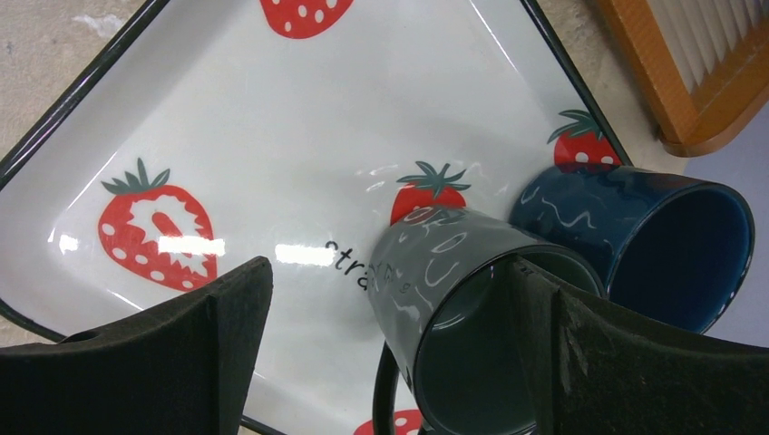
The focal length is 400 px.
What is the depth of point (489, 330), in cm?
22.4
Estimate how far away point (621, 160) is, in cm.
24.4
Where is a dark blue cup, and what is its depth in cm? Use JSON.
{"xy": [626, 208], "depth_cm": 17.2}
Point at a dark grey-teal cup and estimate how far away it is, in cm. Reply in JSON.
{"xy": [439, 287], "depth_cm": 15.4}
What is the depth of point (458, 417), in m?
0.174
